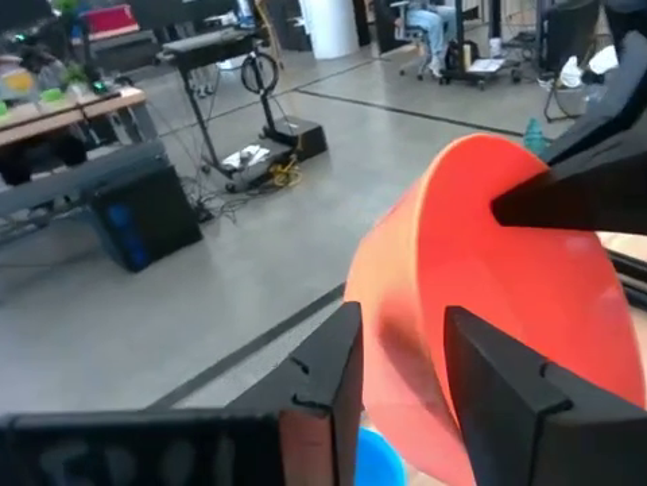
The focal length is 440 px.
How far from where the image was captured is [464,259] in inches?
6.95

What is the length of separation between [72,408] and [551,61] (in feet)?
13.665

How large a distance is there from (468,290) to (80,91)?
9.377 feet

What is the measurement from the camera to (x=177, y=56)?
2.715 metres

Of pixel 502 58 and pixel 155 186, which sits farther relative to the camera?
pixel 502 58

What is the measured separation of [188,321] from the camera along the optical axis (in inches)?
82.31

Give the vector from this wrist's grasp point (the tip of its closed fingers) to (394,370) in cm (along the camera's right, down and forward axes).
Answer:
(-0.3, 1.3, 0.3)

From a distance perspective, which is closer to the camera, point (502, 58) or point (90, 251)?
point (90, 251)

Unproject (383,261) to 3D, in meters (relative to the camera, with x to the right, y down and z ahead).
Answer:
(0.017, 0.005, 0.123)

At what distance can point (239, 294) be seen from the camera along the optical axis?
2171 millimetres

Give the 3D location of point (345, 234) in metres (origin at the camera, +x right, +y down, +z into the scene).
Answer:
(0.129, -0.048, 2.422)

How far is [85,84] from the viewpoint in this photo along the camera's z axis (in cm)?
260.3

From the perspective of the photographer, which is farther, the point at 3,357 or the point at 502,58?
the point at 502,58

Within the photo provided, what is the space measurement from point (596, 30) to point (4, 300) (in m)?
4.819

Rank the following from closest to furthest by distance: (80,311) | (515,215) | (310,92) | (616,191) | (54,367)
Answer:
(616,191) < (515,215) < (54,367) < (80,311) < (310,92)

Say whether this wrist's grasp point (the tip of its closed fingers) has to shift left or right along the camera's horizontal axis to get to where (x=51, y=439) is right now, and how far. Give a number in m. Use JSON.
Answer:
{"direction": "left", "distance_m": 0.043}

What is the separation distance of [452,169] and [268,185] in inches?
120.58

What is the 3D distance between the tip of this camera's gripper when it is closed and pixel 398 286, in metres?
0.010

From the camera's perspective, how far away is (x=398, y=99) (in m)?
4.237

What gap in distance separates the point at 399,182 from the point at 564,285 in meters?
2.676

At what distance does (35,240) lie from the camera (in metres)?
3.202

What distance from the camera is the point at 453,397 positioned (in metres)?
0.092

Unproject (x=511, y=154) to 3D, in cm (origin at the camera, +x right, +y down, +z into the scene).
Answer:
(6.8, -3.2, 15.2)

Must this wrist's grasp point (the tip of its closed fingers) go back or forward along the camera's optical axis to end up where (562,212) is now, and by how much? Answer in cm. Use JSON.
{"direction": "forward", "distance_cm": 4.8}

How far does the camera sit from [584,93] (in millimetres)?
3299

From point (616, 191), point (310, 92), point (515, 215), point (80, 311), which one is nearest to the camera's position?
point (616, 191)

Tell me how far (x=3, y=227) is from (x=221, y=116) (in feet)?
5.776
